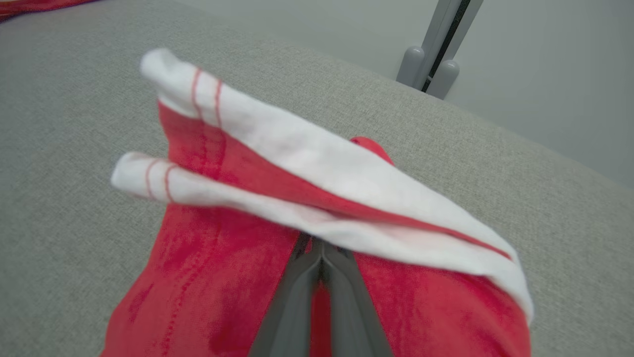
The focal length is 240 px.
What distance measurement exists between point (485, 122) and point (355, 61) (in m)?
0.43

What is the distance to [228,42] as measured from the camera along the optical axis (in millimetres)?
252

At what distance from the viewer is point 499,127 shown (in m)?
0.22

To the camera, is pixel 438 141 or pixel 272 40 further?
pixel 272 40

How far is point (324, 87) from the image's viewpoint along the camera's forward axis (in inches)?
8.57

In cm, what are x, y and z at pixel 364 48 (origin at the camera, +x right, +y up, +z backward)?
(10.7, 33.3, -53.7)

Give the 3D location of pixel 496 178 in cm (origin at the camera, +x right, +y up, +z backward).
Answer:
(13.2, 1.5, -17.7)

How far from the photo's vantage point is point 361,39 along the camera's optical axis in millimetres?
528

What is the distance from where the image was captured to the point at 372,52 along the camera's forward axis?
1.756 feet

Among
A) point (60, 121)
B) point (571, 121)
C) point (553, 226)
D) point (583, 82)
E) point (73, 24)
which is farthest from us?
point (571, 121)

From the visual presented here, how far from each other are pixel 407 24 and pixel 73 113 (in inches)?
20.84

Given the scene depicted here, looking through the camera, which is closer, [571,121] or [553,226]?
[553,226]

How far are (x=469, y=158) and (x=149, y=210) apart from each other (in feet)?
0.73

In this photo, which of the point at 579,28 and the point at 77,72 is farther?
the point at 579,28

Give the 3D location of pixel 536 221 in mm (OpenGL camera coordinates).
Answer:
(148, -15, -160)

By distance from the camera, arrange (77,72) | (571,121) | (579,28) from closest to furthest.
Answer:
(77,72) → (579,28) → (571,121)

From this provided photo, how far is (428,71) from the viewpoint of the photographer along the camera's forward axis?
1.663 feet

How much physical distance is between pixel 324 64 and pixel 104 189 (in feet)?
0.69

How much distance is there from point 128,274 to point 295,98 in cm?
16.7

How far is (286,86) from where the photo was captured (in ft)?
0.70

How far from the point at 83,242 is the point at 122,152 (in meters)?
0.07

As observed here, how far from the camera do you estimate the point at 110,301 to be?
0.12 m

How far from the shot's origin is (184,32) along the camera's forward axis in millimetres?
258
